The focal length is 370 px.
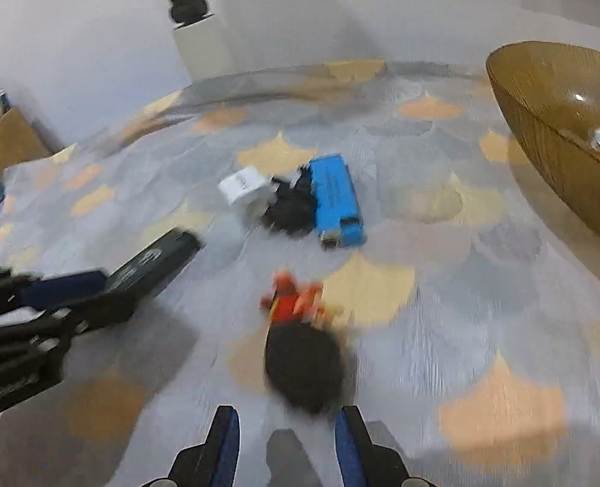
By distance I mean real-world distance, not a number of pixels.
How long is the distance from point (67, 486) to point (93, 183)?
0.316 metres

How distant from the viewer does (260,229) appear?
0.229m

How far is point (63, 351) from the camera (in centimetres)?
12.9

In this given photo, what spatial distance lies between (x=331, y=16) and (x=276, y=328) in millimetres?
343

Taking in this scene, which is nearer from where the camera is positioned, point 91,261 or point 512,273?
point 512,273

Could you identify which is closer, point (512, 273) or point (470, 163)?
point (512, 273)

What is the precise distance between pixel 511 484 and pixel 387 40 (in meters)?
0.394

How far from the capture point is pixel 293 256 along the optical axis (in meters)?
0.206

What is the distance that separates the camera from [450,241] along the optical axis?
189 millimetres

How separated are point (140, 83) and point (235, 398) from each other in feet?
1.435

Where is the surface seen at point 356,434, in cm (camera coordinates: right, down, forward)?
(1.6, 5.1, 9.1)

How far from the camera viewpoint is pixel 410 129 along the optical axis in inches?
11.01

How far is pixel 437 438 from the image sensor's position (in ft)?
0.392

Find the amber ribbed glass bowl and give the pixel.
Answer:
(582, 178)

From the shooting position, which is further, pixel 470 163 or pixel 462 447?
pixel 470 163

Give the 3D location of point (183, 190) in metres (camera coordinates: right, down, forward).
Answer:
(-0.089, -0.044, 0.278)

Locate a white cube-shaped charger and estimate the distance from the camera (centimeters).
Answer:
(246,190), 21.7 centimeters

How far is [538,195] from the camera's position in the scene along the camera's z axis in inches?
7.97

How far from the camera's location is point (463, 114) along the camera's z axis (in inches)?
11.27
